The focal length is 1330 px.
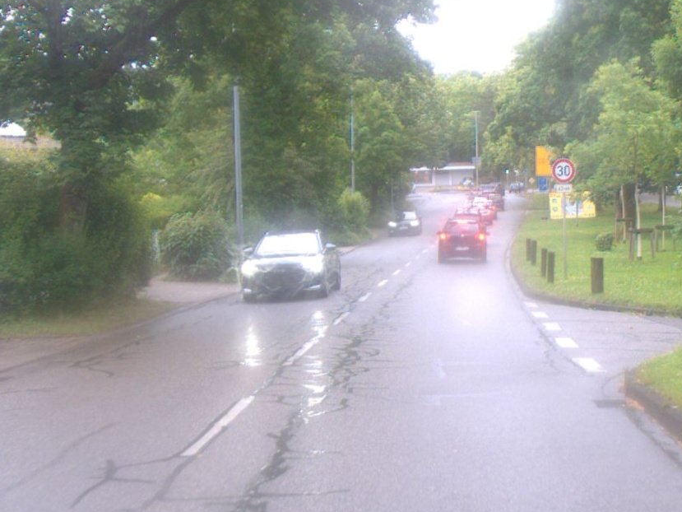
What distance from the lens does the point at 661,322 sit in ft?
69.5

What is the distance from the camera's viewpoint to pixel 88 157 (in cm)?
2213

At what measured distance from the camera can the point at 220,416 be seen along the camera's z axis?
10.9 meters

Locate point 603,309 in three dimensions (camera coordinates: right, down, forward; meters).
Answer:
(4.98, 0.96, 24.96)

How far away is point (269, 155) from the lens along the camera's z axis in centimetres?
4534

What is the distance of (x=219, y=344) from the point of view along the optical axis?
18441mm

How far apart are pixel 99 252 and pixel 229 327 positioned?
3.16m

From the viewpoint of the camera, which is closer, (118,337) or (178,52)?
(118,337)

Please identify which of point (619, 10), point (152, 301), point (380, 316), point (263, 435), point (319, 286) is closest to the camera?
point (263, 435)

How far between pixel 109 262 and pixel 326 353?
8.26 meters

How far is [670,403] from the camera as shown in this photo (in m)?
10.6

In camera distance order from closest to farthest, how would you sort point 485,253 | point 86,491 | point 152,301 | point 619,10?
point 86,491
point 152,301
point 485,253
point 619,10

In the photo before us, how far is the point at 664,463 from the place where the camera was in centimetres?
866

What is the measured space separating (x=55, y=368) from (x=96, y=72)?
1267 centimetres

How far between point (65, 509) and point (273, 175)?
38232 mm

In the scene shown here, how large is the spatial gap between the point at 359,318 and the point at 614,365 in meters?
7.67

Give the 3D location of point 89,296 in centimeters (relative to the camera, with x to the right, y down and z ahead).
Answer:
(-429, 66, 2307)

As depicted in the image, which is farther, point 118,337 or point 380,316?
point 380,316

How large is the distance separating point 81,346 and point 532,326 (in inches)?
269

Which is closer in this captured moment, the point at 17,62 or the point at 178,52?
the point at 17,62

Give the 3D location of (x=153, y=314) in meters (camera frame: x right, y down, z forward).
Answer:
(-3.46, 1.03, 24.92)

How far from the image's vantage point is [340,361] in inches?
601

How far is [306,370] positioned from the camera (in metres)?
14.2
